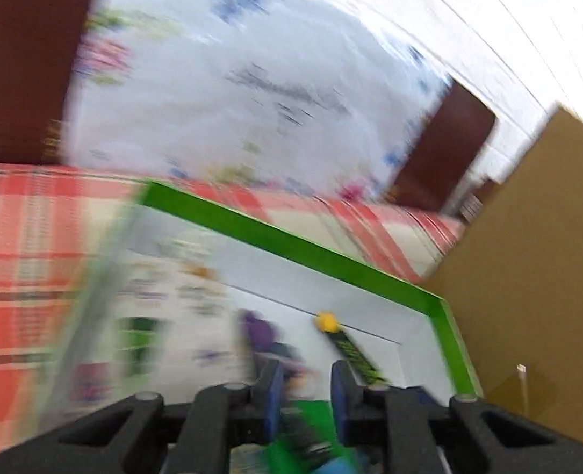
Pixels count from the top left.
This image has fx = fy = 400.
Operator: what depth is the spot at pixel [253, 268] at
(in cm) A rough figure will do. Just the number.
Robot: 31
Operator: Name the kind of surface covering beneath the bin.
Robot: a red checked cloth
Operator: Where along the depth axis is the spot at pixel [525, 166], counting from the camera? (in cm) A rough figure will do. Just the number.
Robot: 30
Operator: Tell me: the spot at pixel [333, 268] or the spot at pixel [184, 138], which is nearer the camera?
Robot: spot at pixel [333, 268]
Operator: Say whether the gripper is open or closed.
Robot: open
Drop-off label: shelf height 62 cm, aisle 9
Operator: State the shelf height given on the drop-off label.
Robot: 62 cm
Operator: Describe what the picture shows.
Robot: A white bin with a green rim holds assorted blurry items on a red checked cloth, with dark gripper fingers in front and a brown cardboard-like panel on the right.
